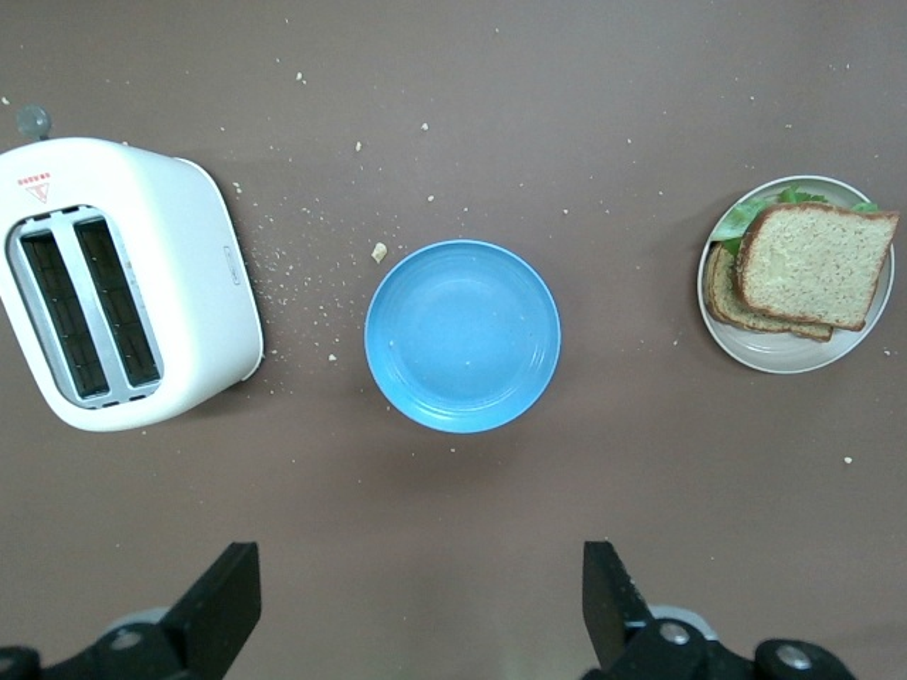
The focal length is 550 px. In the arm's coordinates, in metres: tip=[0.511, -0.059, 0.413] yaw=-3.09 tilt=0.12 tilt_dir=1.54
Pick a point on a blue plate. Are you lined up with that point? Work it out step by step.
Blue plate: at (461, 322)
Going straight down, the gripper lands at: (452, 322)
Offset right in the image: about 0.010 m
Offset up in the image: about 0.000 m
Image right, in the arm's axes = (cos(yaw), sin(yaw)) = (cos(-3.09), sin(-3.09)) = (-0.999, -0.052)
Image up, in the arm's axes = (-sin(yaw), cos(yaw)) = (0.052, -0.999)
Move = offset right * image right + offset up * image up = 0.010 * (-0.999, -0.052) + 0.000 * (0.052, -0.999) = (-0.010, -0.001) m
New position = tip + move = (0.511, -0.059) + (-0.010, -0.001) = (0.501, -0.060) m
Length of the move = sqrt((-0.010)^2 + (-0.001)^2) = 0.010 m
Lined up (within 0.02 m)? 0.010 < 0.02, so yes
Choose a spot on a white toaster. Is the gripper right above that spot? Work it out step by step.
White toaster: at (128, 291)
Going straight down, the gripper lands at: (452, 322)
Offset right in the image: about -0.253 m
Offset up in the image: about 0.052 m
Image right, in the arm's axes = (cos(yaw), sin(yaw)) = (cos(-3.09), sin(-3.09)) = (-0.999, -0.052)
Image up, in the arm's axes = (-sin(yaw), cos(yaw)) = (0.052, -0.999)
Move = offset right * image right + offset up * image up = -0.253 * (-0.999, -0.052) + 0.052 * (0.052, -0.999) = (0.255, -0.039) m
New position = tip + move = (0.511, -0.059) + (0.255, -0.039) = (0.766, -0.098) m
Length of the move = sqrt(0.255^2 + (-0.039)^2) = 0.258 m
Lined up (within 0.02 m)? 0.258 >= 0.02, so no
